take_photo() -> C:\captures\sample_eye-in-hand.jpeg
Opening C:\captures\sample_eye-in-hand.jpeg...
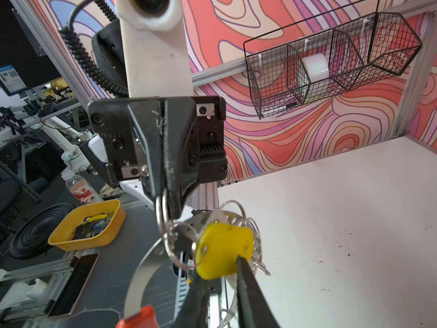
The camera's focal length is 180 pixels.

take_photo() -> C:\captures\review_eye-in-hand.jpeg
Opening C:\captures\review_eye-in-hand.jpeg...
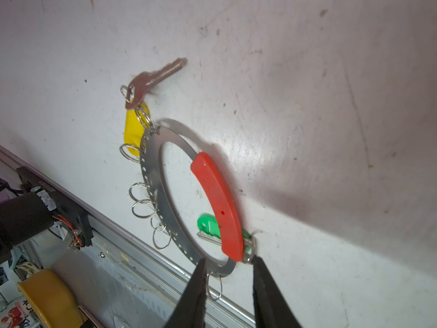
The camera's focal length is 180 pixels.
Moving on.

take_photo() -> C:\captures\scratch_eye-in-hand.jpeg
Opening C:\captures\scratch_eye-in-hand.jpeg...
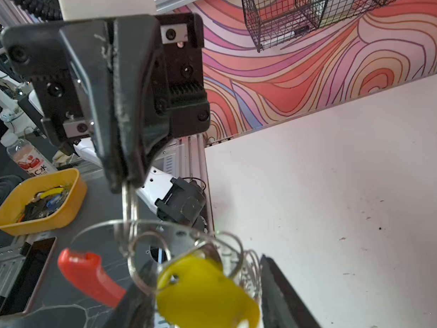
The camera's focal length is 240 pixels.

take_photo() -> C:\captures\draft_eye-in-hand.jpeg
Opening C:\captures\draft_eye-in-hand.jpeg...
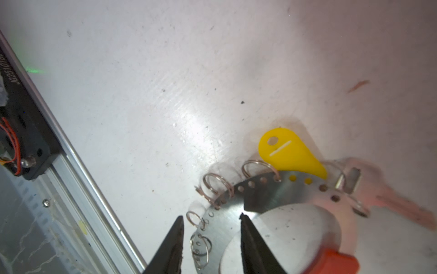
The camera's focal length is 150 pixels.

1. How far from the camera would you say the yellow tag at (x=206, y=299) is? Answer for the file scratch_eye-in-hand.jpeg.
78 mm
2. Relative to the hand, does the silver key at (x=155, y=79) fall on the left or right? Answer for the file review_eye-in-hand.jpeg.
left
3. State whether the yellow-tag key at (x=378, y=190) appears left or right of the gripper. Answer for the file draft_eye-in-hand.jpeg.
right
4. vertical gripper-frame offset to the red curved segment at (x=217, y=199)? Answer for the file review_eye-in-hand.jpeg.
up by 12 mm
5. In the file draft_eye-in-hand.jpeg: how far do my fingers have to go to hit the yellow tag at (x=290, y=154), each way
right by 48 mm, up by 39 mm and forward by 12 mm
